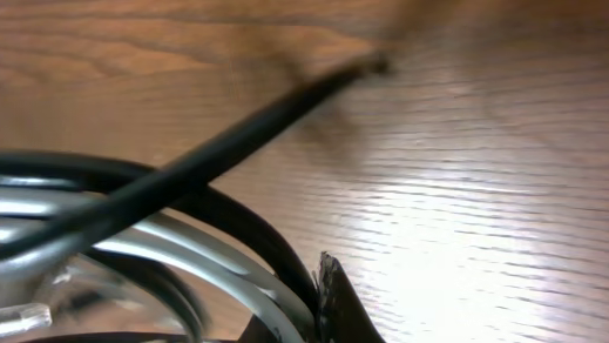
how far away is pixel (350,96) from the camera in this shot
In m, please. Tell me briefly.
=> Pixel (350,96) has a depth from the camera of 0.166 m.
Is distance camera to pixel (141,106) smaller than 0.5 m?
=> Yes
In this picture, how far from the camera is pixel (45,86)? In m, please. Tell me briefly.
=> Seen from the camera, pixel (45,86) lies at a depth of 0.289 m.
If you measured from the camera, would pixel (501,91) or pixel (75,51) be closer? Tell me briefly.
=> Of pixel (75,51) and pixel (501,91), the one nearer the lens is pixel (501,91).
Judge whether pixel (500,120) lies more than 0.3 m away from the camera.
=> No
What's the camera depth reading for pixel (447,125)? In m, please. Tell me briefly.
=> The estimated depth of pixel (447,125) from the camera is 0.150 m.
